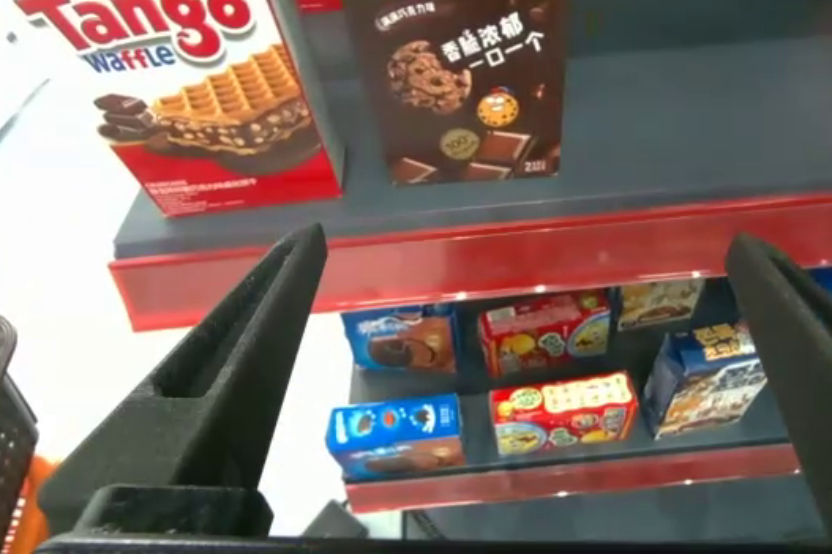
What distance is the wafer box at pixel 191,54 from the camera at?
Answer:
Roughly 190 mm from the viewpoint.
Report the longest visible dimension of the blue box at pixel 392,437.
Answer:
Best guess, 123 mm.
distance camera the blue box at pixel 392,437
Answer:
It's 473 mm away.
